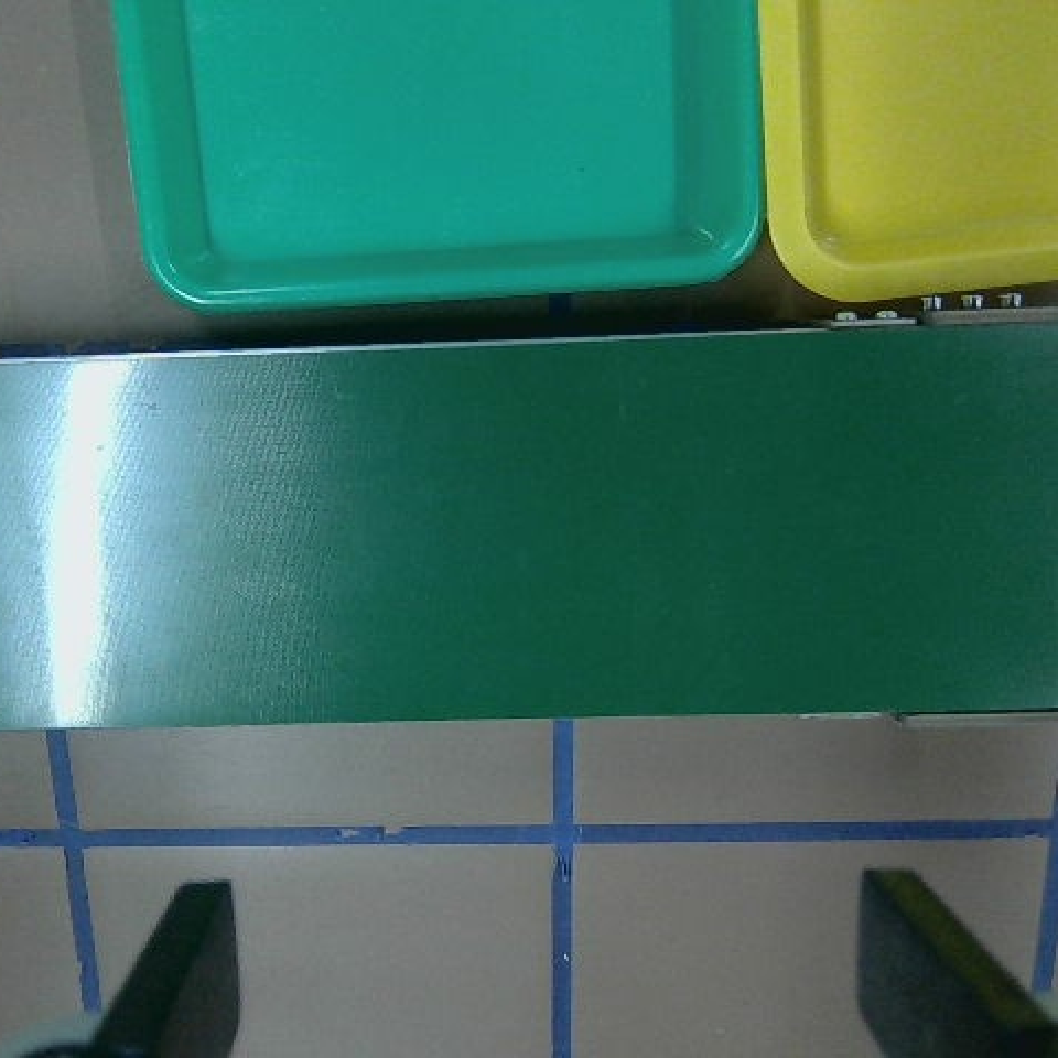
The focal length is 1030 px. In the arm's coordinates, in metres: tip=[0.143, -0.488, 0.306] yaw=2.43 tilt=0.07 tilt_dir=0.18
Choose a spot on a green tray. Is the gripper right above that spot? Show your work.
Green tray: pixel (340, 153)
Spot straight below the gripper: (525, 573)
Gap right in the picture ≈ -0.074 m
Gap up in the picture ≈ 0.169 m
Picture right, in the arm's axes = (cos(yaw), sin(yaw)) = (cos(2.43), sin(2.43)) = (-0.757, 0.653)
Picture up, in the arm's axes = (-sin(yaw), cos(yaw)) = (-0.653, -0.757)
Move = gap right * picture right + gap up * picture up = -0.074 * (-0.757, 0.653) + 0.169 * (-0.653, -0.757) = (-0.054, -0.176) m
Goal = tip + move = (0.143, -0.488) + (-0.054, -0.176) = (0.089, -0.664) m
Distance to move = sqrt((-0.054)^2 + (-0.176)^2) = 0.184 m
Lined up (within 0.02 m)? 0.184 >= 0.02, so no
